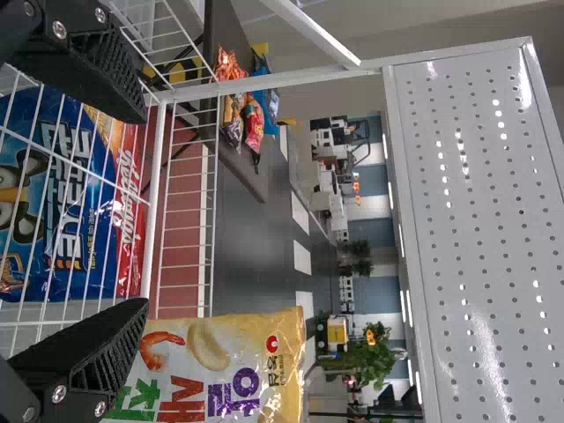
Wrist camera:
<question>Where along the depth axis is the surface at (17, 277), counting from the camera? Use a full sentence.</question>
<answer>In this image, the depth of the surface at (17, 277) is roughly 39.1 cm.</answer>
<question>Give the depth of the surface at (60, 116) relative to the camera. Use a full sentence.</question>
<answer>The camera is separated from the surface at (60, 116) by 41.5 cm.</answer>
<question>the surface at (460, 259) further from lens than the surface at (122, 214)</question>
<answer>no</answer>
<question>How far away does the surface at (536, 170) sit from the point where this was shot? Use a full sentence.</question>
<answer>In this image, the depth of the surface at (536, 170) is roughly 40.5 cm.</answer>
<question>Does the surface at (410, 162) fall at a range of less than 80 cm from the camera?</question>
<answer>yes</answer>
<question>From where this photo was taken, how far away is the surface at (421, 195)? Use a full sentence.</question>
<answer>The surface at (421, 195) sits 42.1 cm from the camera.</answer>
